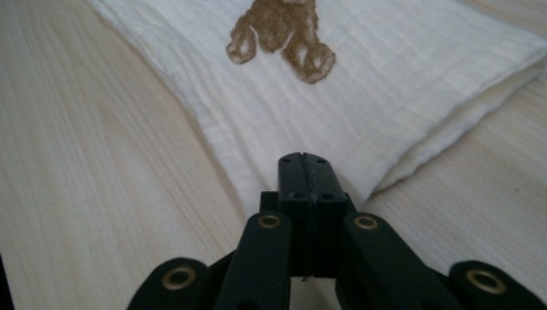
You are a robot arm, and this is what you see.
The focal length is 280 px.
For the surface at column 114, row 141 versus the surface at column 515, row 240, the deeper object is the surface at column 114, row 141.
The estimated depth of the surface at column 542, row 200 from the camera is 4.0 inches.
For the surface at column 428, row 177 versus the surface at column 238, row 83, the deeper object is the surface at column 238, row 83.
